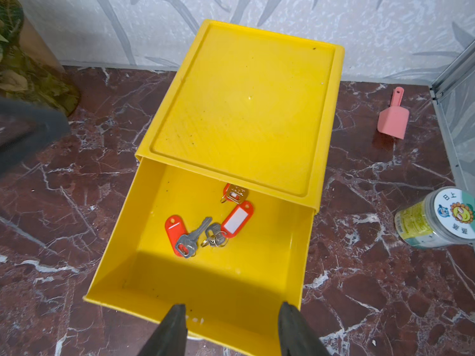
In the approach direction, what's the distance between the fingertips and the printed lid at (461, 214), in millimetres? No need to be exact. About 219 mm.
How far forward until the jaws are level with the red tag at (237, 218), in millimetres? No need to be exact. About 156 mm.
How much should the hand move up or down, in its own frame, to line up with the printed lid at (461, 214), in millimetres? 88 mm down.
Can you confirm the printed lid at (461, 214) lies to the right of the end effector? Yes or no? Yes.
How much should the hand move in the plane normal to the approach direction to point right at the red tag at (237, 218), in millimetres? 5 mm to the right and 56 mm down.
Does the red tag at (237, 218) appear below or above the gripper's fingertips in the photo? Above.
